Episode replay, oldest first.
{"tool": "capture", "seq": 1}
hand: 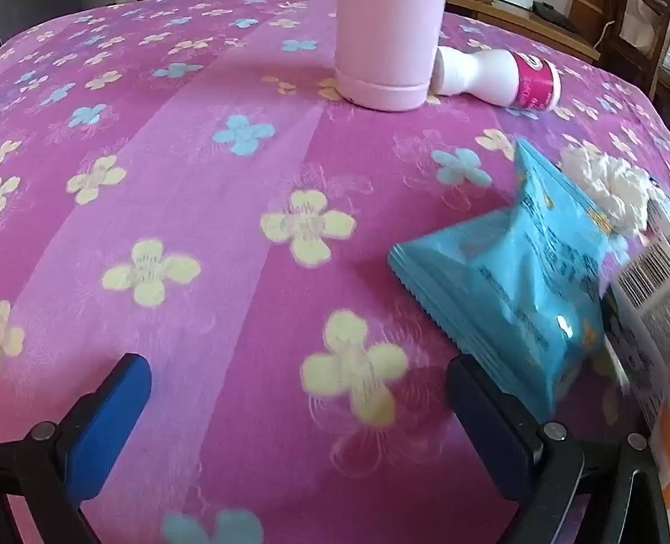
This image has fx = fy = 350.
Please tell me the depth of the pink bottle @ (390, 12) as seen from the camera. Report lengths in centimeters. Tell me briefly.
15.4 cm from the camera.

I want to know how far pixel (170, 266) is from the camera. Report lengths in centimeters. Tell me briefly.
Maybe 13.2 cm.

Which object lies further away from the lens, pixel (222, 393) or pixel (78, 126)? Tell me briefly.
Pixel (78, 126), by depth.

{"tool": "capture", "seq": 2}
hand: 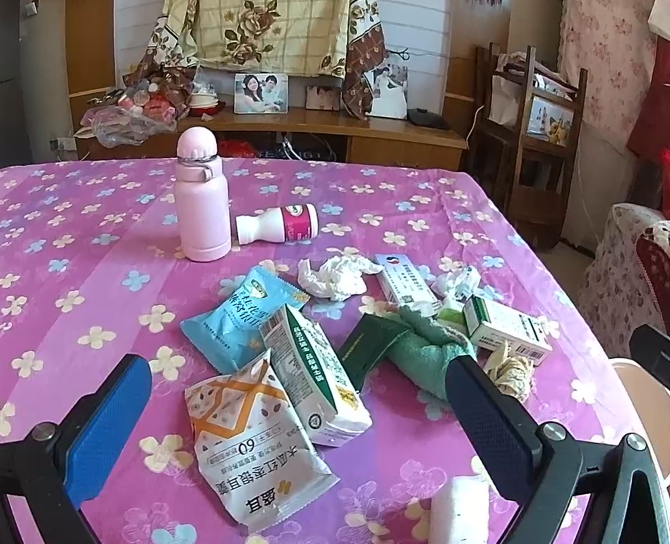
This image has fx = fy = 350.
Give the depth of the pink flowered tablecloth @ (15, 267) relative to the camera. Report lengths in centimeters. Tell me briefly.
Somewhere near 35.5 cm.

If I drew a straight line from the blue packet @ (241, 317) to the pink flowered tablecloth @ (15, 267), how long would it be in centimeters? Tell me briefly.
Just about 39.2 cm.

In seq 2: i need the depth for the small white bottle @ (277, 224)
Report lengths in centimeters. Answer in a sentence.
Its depth is about 45.3 cm.

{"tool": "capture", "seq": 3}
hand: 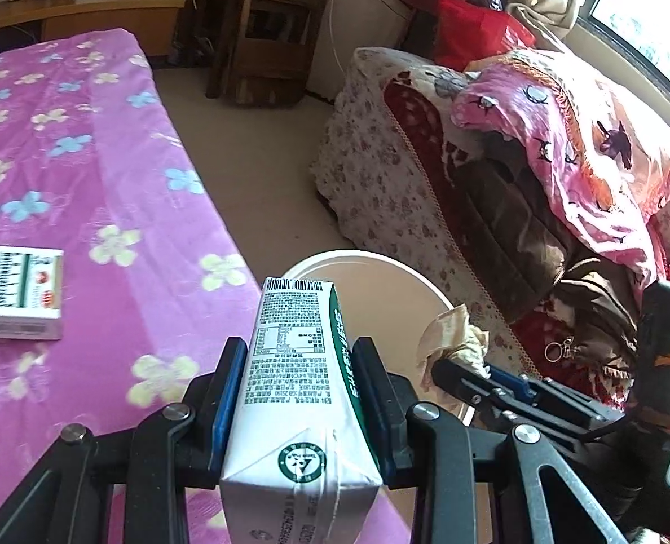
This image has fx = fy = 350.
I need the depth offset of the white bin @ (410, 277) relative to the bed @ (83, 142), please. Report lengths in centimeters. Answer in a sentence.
It's 18.9 cm deeper.

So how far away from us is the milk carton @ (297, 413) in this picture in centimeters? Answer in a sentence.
The camera is 7.6 cm from the milk carton @ (297, 413).

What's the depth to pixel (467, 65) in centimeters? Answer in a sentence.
It's roughly 72.7 cm from the lens.

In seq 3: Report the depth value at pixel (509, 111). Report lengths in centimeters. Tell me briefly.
47.4 cm or so.

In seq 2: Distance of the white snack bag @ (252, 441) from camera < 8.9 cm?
No

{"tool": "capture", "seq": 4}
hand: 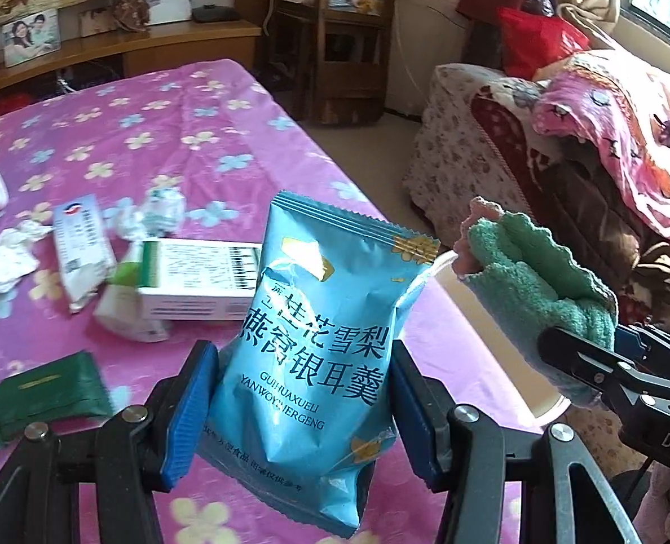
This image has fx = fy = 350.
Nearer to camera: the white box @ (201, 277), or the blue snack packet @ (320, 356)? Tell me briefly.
Should be the blue snack packet.

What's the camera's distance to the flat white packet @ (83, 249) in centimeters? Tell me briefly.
Roughly 22.0 cm.

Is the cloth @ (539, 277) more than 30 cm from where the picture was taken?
No

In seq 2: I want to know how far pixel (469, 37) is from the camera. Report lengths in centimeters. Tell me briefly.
Roughly 139.2 cm.

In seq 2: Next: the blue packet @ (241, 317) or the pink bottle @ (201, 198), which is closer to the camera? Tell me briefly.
The blue packet, I think.

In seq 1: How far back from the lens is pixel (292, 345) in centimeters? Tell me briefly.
Close to 11.9 cm.

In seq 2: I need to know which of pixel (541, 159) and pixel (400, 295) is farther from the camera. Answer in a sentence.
Pixel (541, 159) is further away.

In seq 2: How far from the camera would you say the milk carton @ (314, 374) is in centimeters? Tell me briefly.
Looks like 23.9 cm.

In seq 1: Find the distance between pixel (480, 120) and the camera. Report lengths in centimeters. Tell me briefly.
22.0 cm or so.

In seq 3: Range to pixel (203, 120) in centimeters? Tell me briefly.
Somewhere near 109.6 cm.

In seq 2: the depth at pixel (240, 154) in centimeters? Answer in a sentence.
Pixel (240, 154) sits about 141.9 cm away.

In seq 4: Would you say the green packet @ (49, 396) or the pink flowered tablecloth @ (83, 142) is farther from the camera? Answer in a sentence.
It's the pink flowered tablecloth.

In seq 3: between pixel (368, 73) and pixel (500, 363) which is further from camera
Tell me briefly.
Pixel (368, 73).

